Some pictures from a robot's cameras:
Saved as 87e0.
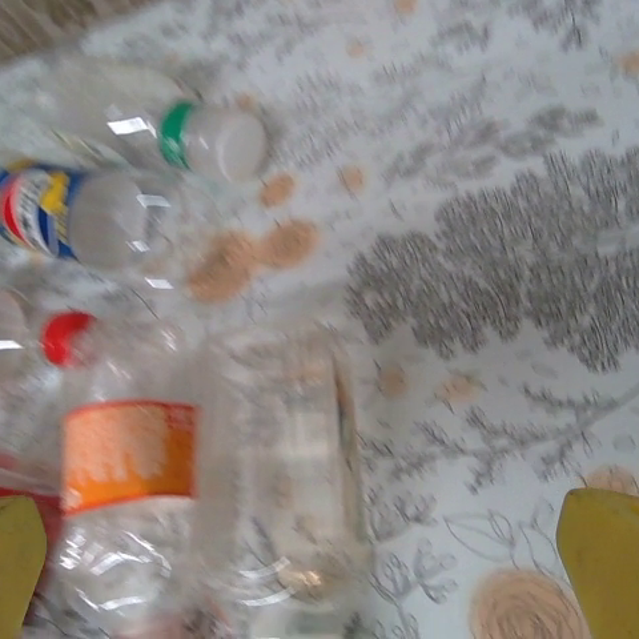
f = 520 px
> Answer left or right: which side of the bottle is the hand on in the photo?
right
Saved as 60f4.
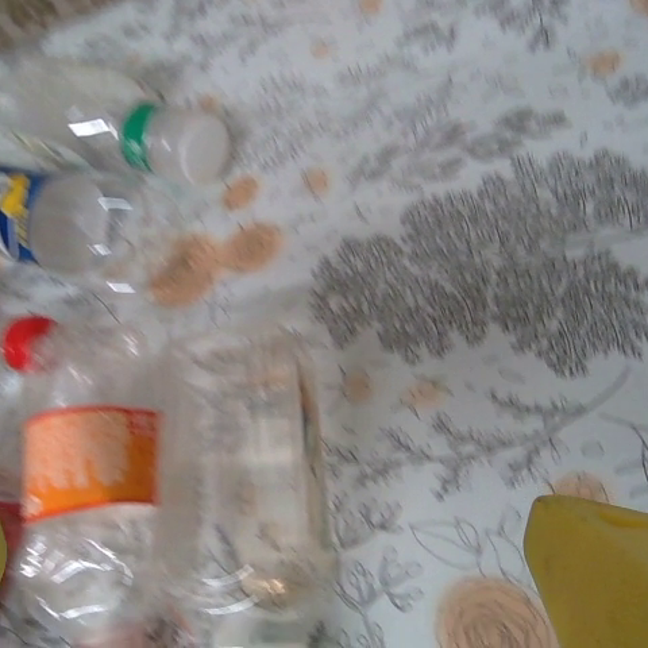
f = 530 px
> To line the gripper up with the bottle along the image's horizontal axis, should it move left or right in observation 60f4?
left
